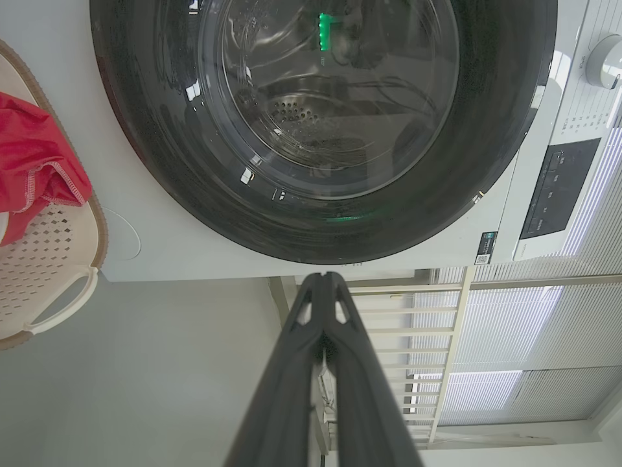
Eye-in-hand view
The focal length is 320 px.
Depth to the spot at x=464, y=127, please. approximately 0.381 meters
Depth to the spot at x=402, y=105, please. approximately 0.422 meters
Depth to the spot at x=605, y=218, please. approximately 1.373 meters
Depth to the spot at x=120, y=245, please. approximately 0.544 meters
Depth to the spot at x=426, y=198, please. approximately 0.443 meters
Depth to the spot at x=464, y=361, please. approximately 2.005 meters
